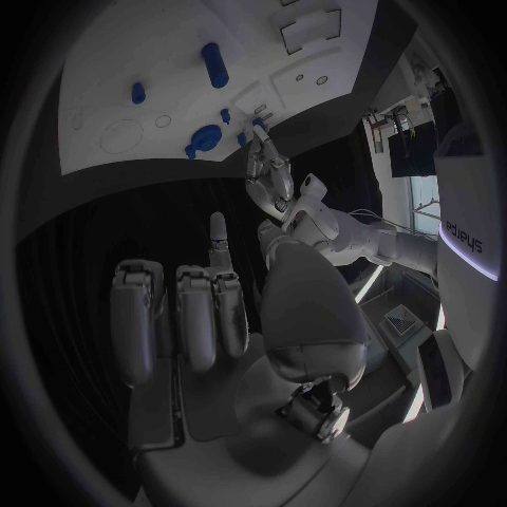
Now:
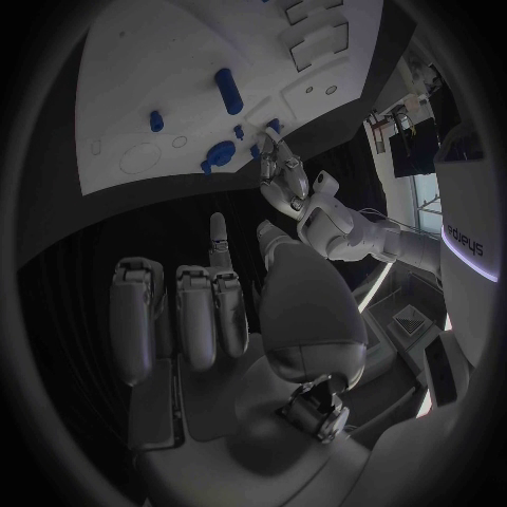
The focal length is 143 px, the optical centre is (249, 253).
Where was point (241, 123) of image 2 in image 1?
[228, 106]
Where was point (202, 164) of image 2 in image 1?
[186, 148]
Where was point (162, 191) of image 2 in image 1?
[145, 175]
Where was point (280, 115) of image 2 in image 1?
[269, 102]
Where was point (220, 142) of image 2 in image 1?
[205, 125]
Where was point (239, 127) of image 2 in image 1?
[226, 110]
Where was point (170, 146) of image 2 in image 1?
[153, 125]
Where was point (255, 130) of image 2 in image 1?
[242, 116]
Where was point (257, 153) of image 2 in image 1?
[244, 142]
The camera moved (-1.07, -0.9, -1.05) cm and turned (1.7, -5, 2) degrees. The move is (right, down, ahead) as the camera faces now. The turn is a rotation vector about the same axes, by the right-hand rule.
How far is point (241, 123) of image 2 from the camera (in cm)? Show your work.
Match in image 1: (228, 106)
Lens distortion: too large to triangulate
Estimated depth: about 20.4 cm
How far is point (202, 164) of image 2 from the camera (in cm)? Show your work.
Match in image 1: (186, 148)
Lens distortion: too large to triangulate
Estimated depth: about 26.3 cm
